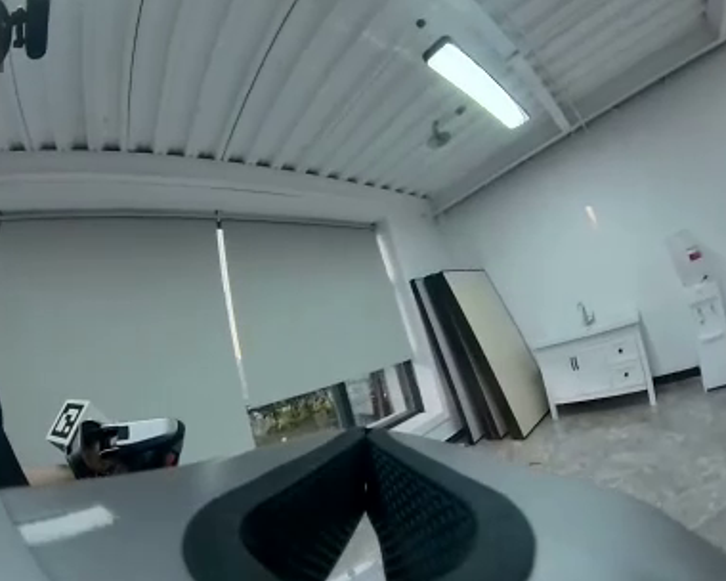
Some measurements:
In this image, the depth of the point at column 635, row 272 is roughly 86.7 in.
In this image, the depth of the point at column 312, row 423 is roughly 101.2 in.
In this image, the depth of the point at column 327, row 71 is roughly 64.8 in.
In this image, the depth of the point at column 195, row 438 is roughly 69.7 in.
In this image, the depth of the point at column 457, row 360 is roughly 114.9 in.
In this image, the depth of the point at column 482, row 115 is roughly 93.4 in.
